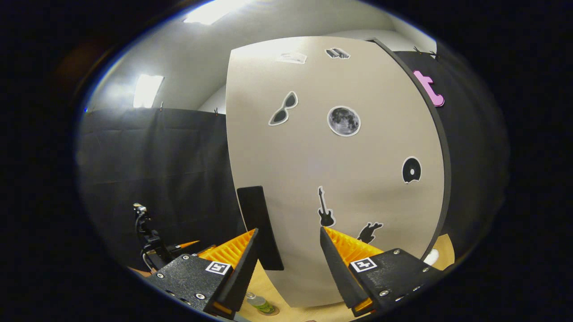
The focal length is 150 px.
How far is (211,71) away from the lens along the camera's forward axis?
5.188ft

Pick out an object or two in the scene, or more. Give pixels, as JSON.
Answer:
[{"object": "dark handle", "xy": [262, 226]}, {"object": "cabinet door", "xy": [340, 170]}, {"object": "round coaster", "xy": [273, 310]}]
